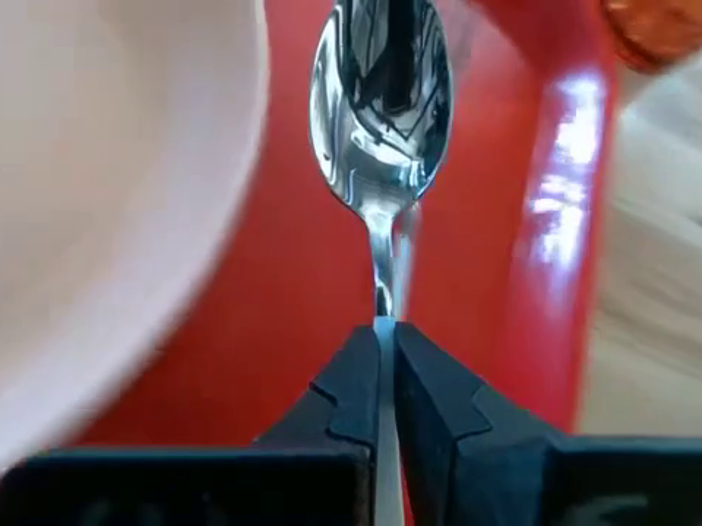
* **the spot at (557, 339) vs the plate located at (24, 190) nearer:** the plate located at (24, 190)
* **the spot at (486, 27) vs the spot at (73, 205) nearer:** the spot at (73, 205)
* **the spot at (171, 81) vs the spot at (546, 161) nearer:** the spot at (171, 81)
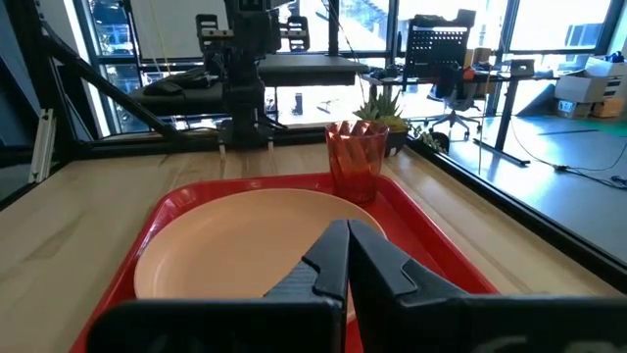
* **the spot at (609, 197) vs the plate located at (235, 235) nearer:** the plate located at (235, 235)
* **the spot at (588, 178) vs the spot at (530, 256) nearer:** the spot at (530, 256)
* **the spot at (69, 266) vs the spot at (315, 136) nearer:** the spot at (69, 266)
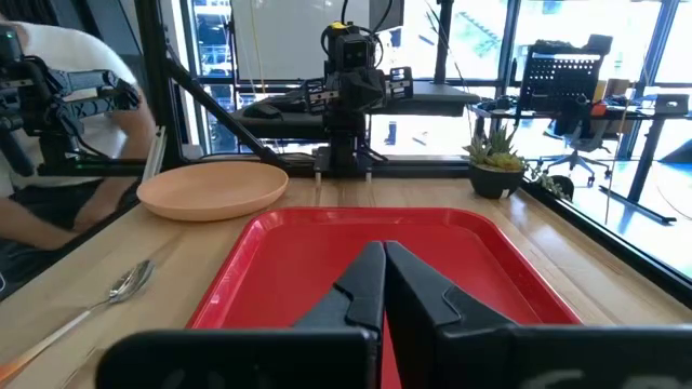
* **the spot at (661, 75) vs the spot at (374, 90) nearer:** the spot at (374, 90)
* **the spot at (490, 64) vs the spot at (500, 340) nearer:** the spot at (500, 340)
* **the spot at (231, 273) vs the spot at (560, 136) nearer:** the spot at (231, 273)
